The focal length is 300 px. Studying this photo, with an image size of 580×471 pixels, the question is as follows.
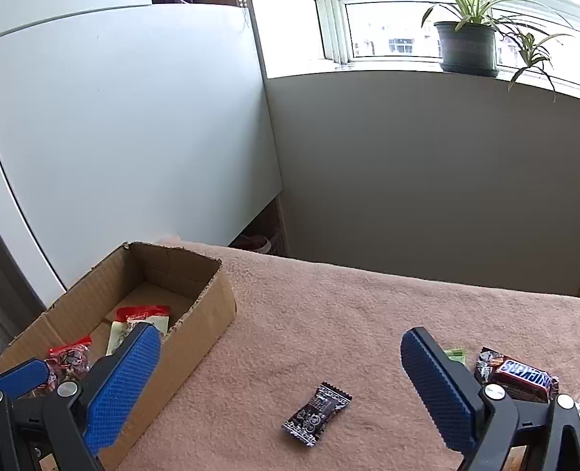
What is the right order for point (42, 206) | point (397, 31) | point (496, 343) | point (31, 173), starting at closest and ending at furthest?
point (496, 343)
point (31, 173)
point (42, 206)
point (397, 31)

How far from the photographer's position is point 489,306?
0.245 metres

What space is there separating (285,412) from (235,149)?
0.553 meters

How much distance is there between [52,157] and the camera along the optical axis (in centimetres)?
27.7

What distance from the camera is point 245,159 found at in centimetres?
67.3

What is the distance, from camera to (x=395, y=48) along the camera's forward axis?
3.693 ft

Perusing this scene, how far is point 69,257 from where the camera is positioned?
0.318m

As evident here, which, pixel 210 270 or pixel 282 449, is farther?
pixel 210 270

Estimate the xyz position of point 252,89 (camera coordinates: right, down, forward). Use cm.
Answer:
(-8.8, -35.3, 65.4)

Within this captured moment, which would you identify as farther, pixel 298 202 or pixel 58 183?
pixel 298 202

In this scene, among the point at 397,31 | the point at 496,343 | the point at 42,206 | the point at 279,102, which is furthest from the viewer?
the point at 397,31

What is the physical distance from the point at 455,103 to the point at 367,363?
22.74 inches

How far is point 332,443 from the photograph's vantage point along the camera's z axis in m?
0.174

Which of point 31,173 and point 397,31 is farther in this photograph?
point 397,31

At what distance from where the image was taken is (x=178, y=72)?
44.6cm

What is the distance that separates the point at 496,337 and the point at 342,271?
0.602ft

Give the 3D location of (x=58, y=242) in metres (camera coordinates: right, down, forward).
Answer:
(-0.300, 0.007, 0.301)

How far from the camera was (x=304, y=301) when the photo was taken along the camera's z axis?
0.297 metres

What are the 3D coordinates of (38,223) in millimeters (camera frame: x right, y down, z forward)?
(-311, -17, 272)

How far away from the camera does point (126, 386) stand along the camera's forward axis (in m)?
0.075

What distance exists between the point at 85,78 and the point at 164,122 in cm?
16.8

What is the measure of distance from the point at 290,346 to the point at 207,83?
1.658ft

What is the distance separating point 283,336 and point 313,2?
55.21 inches
